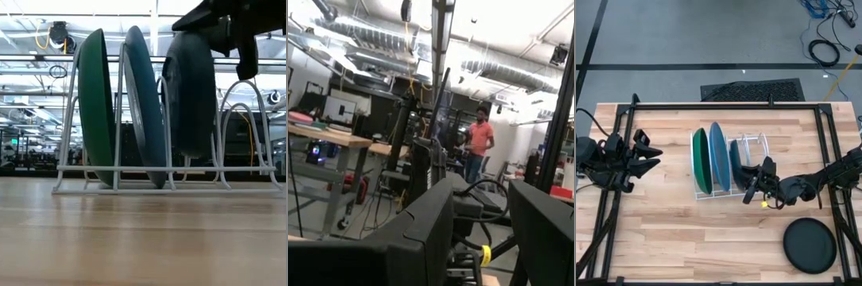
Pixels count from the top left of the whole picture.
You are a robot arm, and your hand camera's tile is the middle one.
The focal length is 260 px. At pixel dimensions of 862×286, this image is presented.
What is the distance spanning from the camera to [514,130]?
541.5 centimetres

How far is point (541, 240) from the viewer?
0.233 feet

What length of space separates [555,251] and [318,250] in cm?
5.6

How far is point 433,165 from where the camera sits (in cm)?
64.9

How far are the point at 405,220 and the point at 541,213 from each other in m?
0.038

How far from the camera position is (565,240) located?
2.26 inches

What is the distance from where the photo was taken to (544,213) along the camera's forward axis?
0.227ft

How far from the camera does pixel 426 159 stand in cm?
69.5

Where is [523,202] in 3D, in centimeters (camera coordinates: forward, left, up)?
(8.4, -3.1, -2.0)

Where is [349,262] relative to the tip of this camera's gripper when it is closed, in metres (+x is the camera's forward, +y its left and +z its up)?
(-0.072, 0.034, 0.004)

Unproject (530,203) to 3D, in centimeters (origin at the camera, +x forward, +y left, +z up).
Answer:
(7.8, -3.1, -1.9)

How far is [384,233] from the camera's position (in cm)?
6.3

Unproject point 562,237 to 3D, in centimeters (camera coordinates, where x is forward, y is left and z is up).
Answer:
(5.9, -3.2, -2.3)

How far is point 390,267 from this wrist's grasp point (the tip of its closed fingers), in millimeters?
76

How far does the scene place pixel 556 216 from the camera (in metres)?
0.066

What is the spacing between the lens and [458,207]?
477mm

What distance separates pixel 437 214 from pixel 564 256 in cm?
3.5
